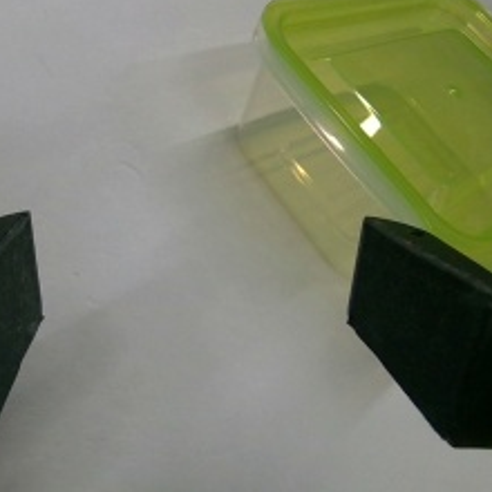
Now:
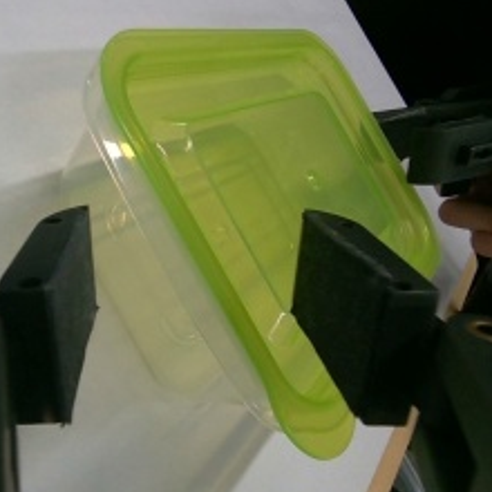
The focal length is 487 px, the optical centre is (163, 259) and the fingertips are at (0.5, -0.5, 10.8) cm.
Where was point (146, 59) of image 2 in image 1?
[295, 16]
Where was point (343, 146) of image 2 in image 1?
[484, 66]
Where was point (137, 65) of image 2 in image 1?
[290, 22]
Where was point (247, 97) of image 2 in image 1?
[386, 37]
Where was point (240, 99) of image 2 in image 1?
[378, 42]
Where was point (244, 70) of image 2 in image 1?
[379, 20]
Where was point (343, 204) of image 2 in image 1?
[488, 111]
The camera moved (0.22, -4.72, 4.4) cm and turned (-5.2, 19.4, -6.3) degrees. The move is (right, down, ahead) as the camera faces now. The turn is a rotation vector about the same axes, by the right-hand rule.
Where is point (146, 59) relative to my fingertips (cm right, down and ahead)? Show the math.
Match in image 1: (295, 16)
Lens distortion: small
Corrected for the turn = (295, 16) rotated by (5.2, -19.4, 6.3) degrees = (158, -23)
Shift in y = -23 - 59 = -82 px
Pixels from centre = -23 - 259 = -282 px
Depth = (focal length * move down - pixels from centre * move ahead) / shift = (487 * (-4.72) - (-282) * 4.4) / (-82) = (-2298.64 - (-1240.8)) / (-82) = -1057.84 / (-82) = 12.9 cm
Right of the camera = (x - centre x) * depth / focal length = (146 - 163) * 12.9 / 487 = -0.5 cm
Down from the camera = (y - centre y) * depth / focal length = (59 - 259) * 12.9 / 487 = -5.3 cm
Offset = (right, down, depth) - fingertips = (-0.5, -5.3, 12.9) - (0.5, -0.5, 10.8) = (-1.0, -4.8, 2.1) cm
If I closed now, would that point be between the fingertips? no
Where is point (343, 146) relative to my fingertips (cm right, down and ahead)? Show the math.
Match in image 1: (484, 66)
Lens distortion: small
Corrected for the turn = (484, 66) rotated by (5.2, -19.4, 6.3) degrees = (309, 70)
Shift in y = 70 - 146 = -76 px
Pixels from centre = 70 - 259 = -189 px
Depth = (focal length * move down - pixels from centre * move ahead) / shift = (487 * (-4.72) - (-189) * 4.4) / (-76) = (-2298.64 - (-831.6)) / (-76) = -1467.04 / (-76) = 19.3 cm
Right of the camera = (x - centre x) * depth / focal length = (343 - 163) * 19.3 / 487 = 7.1 cm
Down from the camera = (y - centre y) * depth / focal length = (146 - 259) * 19.3 / 487 = -4.5 cm
Offset = (right, down, depth) - fingertips = (7.1, -4.5, 19.3) - (0.5, -0.5, 10.8) = (6.6, -4.0, 8.5) cm
If I closed now, would that point be between the fingertips? no
